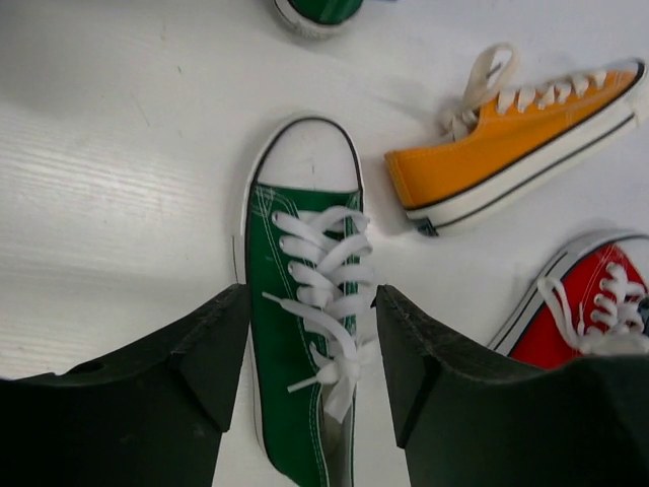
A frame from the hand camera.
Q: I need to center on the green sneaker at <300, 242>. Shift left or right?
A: Left!
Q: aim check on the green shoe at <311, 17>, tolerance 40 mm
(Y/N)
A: Y.
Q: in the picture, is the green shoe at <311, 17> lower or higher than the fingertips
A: The green shoe at <311, 17> is higher in the picture.
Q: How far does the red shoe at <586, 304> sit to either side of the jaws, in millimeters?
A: Close to 232 mm right.
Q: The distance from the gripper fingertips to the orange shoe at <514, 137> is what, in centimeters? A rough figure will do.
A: It measures 22 cm.
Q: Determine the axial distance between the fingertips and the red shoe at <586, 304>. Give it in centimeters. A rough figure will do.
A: I'd say 10 cm.
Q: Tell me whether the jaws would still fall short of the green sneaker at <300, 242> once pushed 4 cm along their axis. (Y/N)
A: Y.
